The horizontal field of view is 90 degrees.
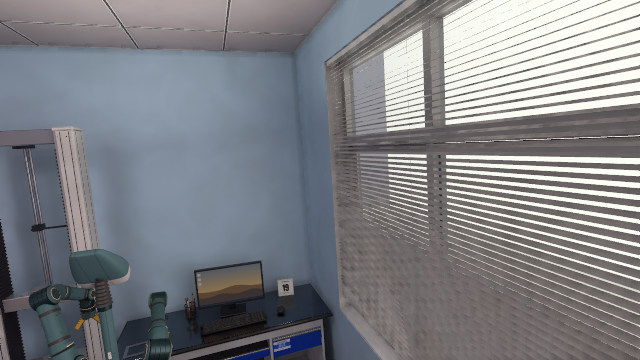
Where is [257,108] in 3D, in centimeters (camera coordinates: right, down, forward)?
(-52.2, -59.7, 266.8)

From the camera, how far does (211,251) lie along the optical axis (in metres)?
2.647

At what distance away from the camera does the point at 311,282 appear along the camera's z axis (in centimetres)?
295.8

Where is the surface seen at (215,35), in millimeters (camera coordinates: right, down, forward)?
(-718, -994, 2195)

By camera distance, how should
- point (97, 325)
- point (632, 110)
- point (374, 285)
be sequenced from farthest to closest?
point (97, 325)
point (374, 285)
point (632, 110)

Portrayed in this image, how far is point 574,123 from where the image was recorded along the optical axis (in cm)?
72.5

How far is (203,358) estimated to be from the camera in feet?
7.342

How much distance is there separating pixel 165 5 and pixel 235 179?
1.337 metres

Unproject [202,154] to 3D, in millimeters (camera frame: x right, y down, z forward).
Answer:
(-942, -204, 2560)

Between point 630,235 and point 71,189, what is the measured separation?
8.162ft

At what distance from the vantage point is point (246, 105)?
2637 millimetres

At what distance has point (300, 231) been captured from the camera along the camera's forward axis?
2882 millimetres

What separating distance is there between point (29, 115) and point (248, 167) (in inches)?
59.50

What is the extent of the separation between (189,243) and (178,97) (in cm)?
115.9

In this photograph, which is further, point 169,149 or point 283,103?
point 283,103

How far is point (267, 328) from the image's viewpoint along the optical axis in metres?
2.245

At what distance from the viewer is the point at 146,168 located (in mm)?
2440

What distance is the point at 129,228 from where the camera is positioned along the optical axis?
2438 mm

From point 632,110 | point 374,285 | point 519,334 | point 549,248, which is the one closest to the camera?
point 632,110

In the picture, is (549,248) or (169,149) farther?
(169,149)

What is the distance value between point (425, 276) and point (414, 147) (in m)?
0.532

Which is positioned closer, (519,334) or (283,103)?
(519,334)

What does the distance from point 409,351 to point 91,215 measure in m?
2.054
